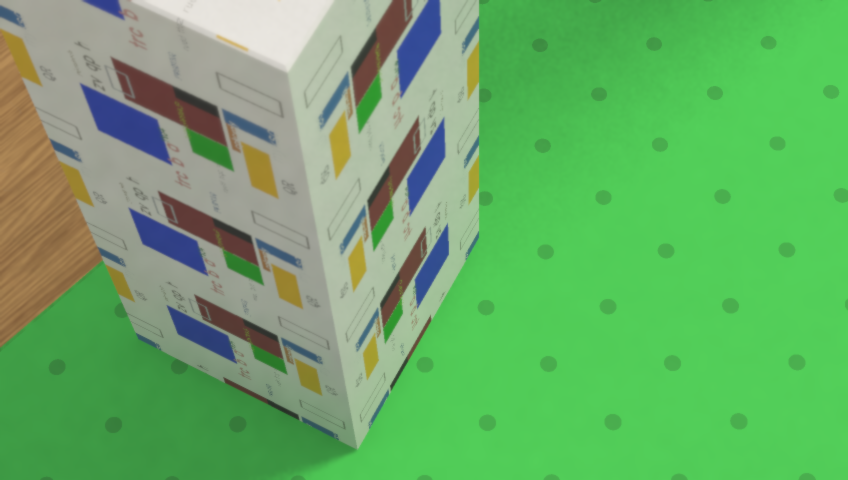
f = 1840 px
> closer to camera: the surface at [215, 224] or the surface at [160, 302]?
the surface at [215, 224]
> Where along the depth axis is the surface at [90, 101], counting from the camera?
39 centimetres
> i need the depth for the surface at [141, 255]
47 centimetres
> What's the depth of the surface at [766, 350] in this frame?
53 centimetres
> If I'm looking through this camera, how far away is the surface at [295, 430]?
52 centimetres
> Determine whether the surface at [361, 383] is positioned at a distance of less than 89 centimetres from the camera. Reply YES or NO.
YES
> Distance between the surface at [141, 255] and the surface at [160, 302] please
3 centimetres
